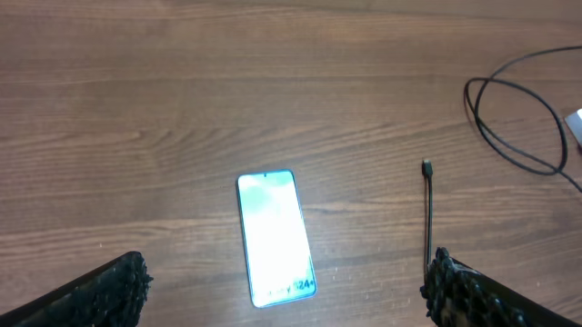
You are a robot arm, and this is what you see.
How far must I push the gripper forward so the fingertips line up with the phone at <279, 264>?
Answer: Estimated 7.4 in.
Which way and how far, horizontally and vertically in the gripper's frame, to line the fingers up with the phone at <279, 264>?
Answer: Go 0.6 in to the left and 7.3 in down.
